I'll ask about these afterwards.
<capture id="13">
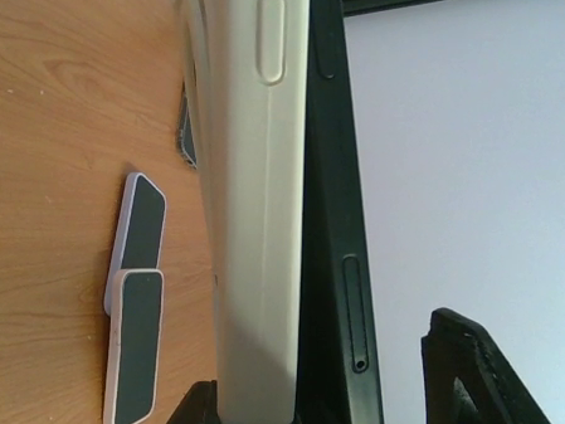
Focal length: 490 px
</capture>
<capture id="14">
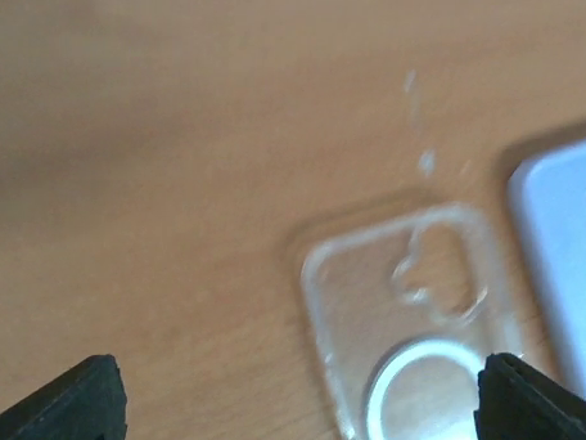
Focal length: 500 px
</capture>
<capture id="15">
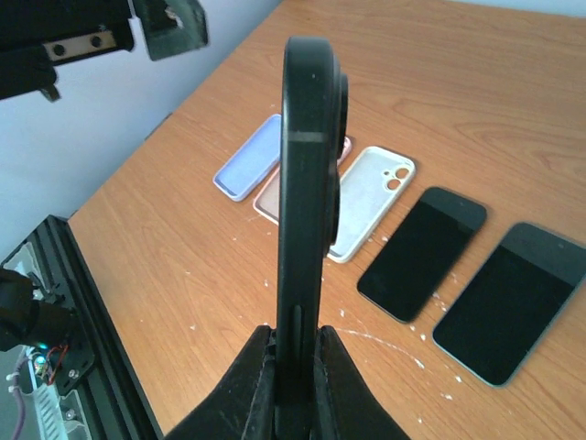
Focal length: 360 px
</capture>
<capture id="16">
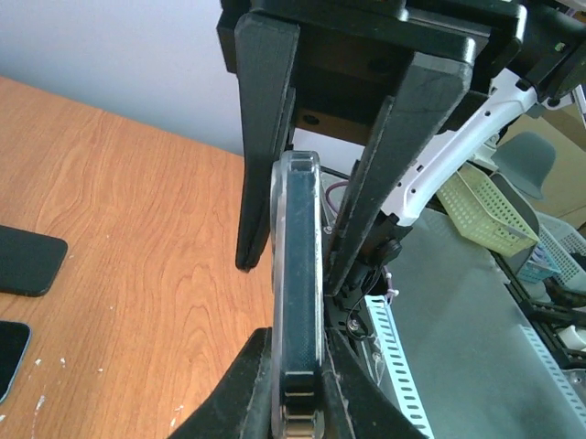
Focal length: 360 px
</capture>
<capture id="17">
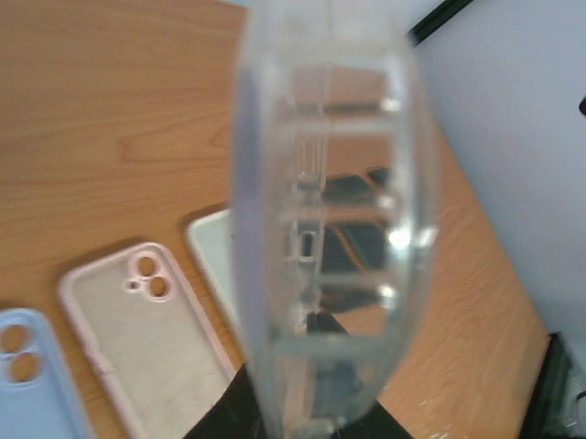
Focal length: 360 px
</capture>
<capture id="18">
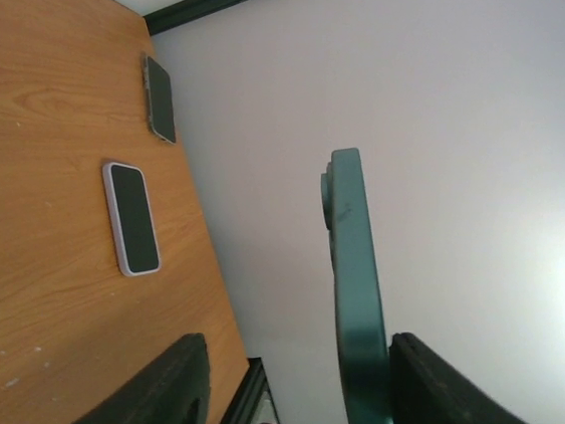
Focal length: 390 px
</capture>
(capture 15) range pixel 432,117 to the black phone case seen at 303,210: 17.7 inches.
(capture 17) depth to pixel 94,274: 9.5 inches.
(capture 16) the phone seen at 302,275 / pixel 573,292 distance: 62.5 inches.
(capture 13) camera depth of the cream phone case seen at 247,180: 2.7 inches.
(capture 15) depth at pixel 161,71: 29.8 inches.
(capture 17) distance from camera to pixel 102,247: 10.0 inches.
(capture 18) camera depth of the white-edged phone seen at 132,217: 20.8 inches.
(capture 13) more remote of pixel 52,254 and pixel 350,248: Pixel 52,254.
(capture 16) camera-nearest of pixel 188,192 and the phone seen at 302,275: The phone seen at 302,275.
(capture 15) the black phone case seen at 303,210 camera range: 2.4 inches.
